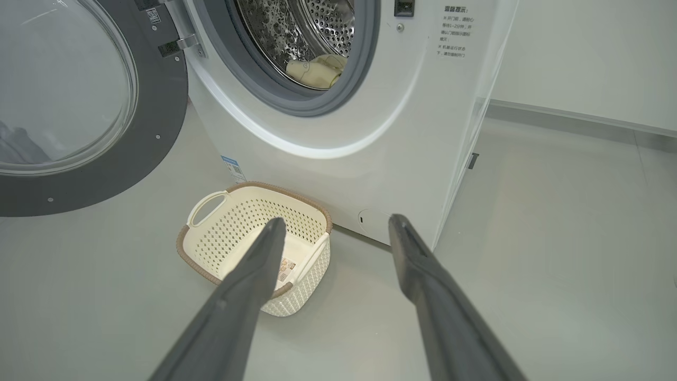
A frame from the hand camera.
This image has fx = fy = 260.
Question: between pixel x=183, y=278 and pixel x=346, y=190 which is further from camera
Answer: pixel x=183, y=278

Question: How far is pixel x=188, y=129 from me, looking through this camera? Use m. Leave out the unit.
Answer: 1.139

Question: Let me know the depth of pixel x=275, y=69. Use m. Leave out the unit.
Answer: 0.525

Question: How far from the camera would you say pixel x=546, y=91 is? Use m. Leave out the unit.
Answer: 0.751

Question: How far off is pixel x=133, y=223 from whoever took this picture? Use m. Leave out the unit.
Answer: 0.768

